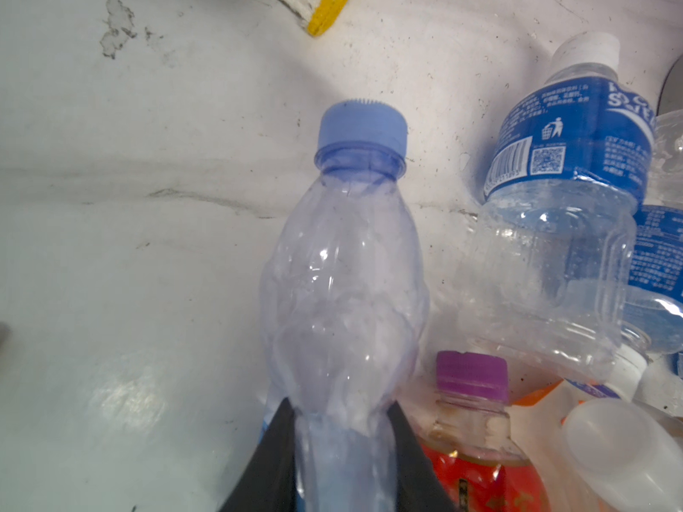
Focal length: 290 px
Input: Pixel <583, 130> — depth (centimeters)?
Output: about 12.1 centimeters
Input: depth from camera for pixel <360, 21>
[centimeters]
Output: about 14.8 centimeters
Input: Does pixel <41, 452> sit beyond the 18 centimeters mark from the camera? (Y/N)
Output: N
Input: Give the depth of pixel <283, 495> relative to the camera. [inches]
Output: about 2.7 inches
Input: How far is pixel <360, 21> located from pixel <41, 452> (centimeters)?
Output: about 22.1 centimeters
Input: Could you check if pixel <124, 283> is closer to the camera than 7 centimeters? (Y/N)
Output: N
